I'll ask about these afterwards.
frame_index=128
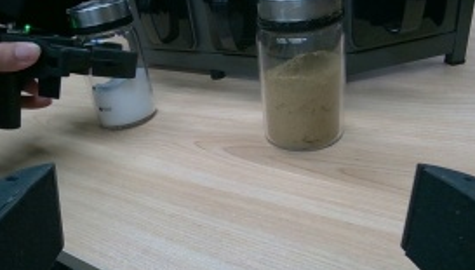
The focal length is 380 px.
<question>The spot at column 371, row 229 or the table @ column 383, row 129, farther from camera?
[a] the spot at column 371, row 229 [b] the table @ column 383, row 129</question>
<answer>[b]</answer>
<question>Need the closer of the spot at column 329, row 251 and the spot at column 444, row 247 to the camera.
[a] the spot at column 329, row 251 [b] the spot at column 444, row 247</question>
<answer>[b]</answer>
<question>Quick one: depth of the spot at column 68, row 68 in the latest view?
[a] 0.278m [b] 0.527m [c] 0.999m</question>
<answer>[a]</answer>
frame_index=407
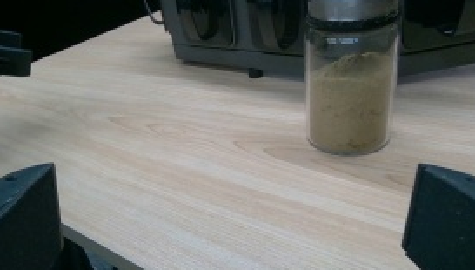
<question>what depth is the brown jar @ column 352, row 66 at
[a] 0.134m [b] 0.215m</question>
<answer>[b]</answer>
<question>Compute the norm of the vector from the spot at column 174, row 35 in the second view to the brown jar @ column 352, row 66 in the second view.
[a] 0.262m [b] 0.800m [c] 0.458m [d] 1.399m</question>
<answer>[a]</answer>
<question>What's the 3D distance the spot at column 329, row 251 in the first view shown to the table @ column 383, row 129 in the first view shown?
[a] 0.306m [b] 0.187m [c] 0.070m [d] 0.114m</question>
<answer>[d]</answer>
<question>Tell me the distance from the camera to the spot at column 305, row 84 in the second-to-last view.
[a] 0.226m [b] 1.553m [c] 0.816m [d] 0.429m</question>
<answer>[a]</answer>
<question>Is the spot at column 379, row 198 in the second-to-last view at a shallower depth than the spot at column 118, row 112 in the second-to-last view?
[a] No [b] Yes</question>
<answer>[b]</answer>
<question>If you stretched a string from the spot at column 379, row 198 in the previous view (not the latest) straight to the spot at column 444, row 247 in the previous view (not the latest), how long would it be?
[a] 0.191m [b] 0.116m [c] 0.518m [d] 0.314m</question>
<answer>[b]</answer>
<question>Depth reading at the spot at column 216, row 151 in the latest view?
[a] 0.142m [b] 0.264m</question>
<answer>[b]</answer>
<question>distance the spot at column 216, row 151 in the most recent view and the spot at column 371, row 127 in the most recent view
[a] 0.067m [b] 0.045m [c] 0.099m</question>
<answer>[c]</answer>
